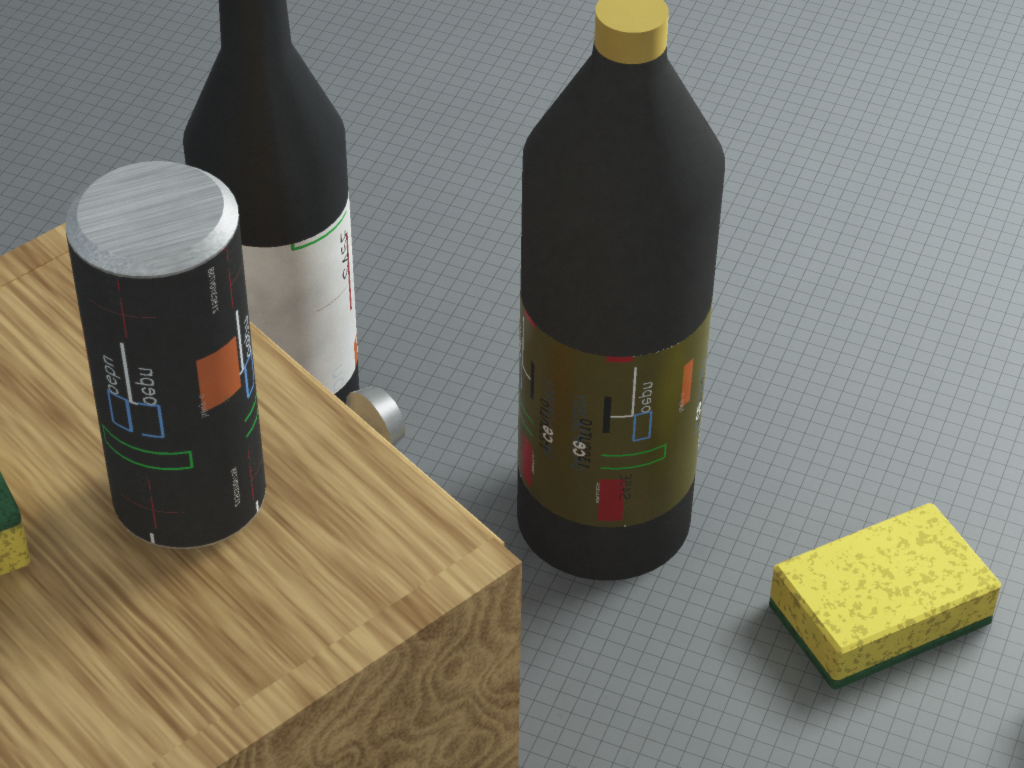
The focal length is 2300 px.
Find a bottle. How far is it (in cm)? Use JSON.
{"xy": [615, 304], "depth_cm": 99.8}
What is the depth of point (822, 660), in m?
1.083
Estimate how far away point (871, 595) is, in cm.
108.6
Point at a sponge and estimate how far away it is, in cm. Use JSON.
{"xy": [883, 595], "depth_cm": 108.6}
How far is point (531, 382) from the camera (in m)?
1.064
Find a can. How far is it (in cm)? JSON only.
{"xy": [169, 351], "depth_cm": 71.3}
